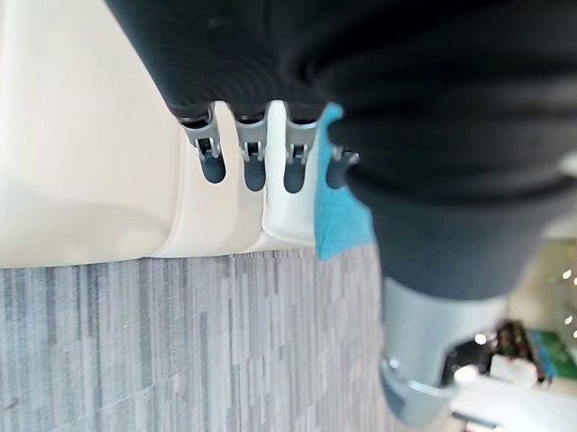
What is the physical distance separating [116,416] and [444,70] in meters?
0.899

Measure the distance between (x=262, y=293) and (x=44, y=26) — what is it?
94.1 cm

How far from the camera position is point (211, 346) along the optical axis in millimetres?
891

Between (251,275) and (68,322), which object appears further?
(251,275)

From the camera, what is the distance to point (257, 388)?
106.5 centimetres

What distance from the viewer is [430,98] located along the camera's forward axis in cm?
4.8

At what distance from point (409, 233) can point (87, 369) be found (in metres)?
0.798

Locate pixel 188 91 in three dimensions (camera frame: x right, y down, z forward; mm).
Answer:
(-31, -42, 84)

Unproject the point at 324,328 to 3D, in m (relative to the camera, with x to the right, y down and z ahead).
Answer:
(0.154, 0.496, 1.453)

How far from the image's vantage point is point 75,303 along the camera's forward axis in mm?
601

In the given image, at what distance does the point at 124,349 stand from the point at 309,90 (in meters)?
0.802

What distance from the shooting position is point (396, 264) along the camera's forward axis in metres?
0.067

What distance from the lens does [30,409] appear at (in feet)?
1.778

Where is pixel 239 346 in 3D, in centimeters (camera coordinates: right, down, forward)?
(-19.1, 40.2, 98.6)

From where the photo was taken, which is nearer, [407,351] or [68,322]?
[407,351]

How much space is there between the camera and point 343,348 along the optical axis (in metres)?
1.633

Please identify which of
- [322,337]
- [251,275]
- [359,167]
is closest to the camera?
[359,167]

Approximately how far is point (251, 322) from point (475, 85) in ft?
3.485

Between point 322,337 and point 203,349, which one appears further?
point 322,337

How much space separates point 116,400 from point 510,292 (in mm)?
861

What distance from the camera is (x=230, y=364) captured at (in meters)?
0.953

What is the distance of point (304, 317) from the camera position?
130.4 cm

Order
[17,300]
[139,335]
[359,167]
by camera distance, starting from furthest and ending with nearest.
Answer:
1. [139,335]
2. [17,300]
3. [359,167]
